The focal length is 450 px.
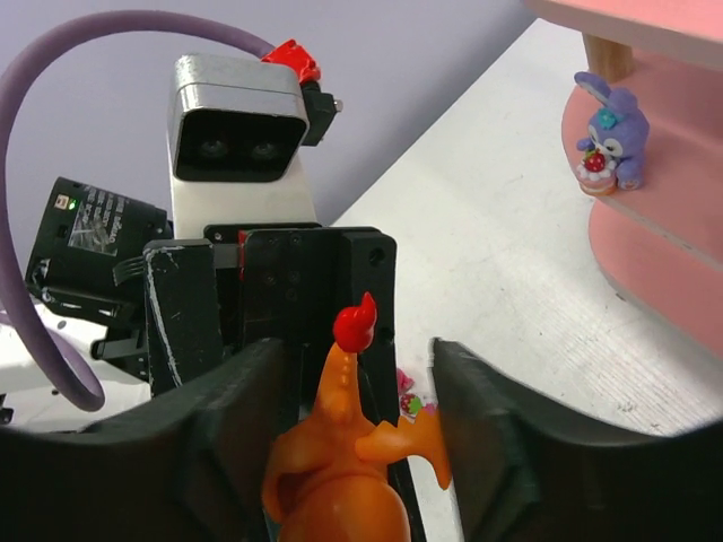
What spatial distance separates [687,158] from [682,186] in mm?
22

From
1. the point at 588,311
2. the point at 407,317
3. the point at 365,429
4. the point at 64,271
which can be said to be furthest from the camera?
the point at 407,317

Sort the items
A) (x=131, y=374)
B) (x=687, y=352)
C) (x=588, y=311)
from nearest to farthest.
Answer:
1. (x=131, y=374)
2. (x=687, y=352)
3. (x=588, y=311)

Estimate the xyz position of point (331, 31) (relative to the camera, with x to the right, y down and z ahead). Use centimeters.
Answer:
(-3.8, -32.4, 60.0)

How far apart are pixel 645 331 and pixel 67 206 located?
18.92 inches

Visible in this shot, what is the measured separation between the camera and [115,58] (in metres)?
0.511

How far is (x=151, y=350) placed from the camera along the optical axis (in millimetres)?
153

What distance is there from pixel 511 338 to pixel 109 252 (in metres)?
0.415

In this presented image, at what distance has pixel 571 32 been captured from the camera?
63.3 cm

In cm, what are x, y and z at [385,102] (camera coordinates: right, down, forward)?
(4.2, -26.7, 70.8)

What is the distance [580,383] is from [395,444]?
1.228ft

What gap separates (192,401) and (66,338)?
25.5 cm

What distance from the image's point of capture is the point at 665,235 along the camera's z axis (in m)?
0.282

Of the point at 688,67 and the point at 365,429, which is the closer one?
the point at 365,429

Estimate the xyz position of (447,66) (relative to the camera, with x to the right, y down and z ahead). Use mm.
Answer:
(144, -329, 716)

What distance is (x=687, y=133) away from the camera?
0.962 feet

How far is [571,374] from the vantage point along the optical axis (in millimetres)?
449

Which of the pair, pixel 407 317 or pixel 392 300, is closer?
pixel 392 300

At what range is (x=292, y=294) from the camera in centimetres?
18.1

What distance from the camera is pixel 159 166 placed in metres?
0.612

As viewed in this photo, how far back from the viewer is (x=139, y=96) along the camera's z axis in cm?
54.6

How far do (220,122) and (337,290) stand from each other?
0.080 meters

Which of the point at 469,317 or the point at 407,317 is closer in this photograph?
the point at 469,317
